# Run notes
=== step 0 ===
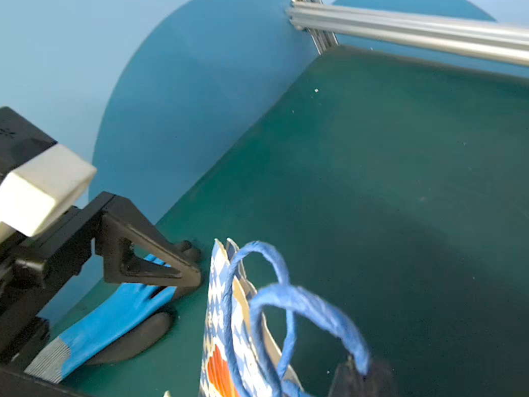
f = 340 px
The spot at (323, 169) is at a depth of 51.2 centimetres.
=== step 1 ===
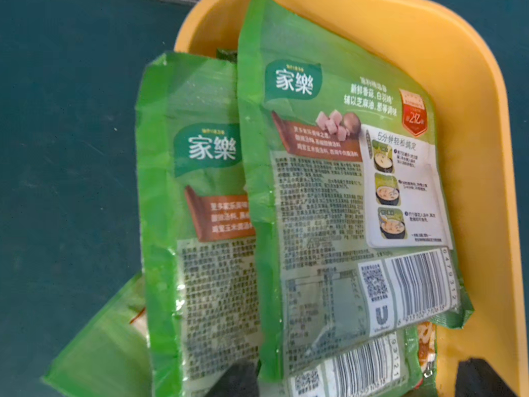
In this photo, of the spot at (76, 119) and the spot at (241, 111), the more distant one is the spot at (76, 119).
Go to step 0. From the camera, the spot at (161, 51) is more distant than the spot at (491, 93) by 16.1 centimetres.
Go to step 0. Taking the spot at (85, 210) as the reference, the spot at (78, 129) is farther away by 31.6 centimetres.
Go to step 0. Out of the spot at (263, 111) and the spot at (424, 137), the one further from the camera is the spot at (263, 111).
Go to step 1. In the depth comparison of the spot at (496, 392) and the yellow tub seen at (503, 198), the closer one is the spot at (496, 392).
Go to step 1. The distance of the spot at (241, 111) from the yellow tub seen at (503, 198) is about 13.2 centimetres.
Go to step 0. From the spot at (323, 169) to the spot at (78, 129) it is 35.1 centimetres.
